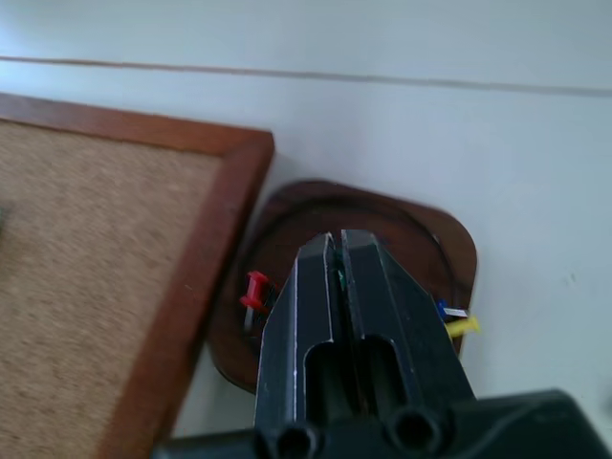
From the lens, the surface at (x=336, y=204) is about 17 centimetres away.
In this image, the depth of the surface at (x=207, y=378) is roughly 16 centimetres.
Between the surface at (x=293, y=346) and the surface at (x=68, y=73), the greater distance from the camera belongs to the surface at (x=68, y=73).
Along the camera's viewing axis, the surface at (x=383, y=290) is 7 centimetres out.
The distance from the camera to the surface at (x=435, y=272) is 15 centimetres.
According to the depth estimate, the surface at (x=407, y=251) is 16 centimetres from the camera.
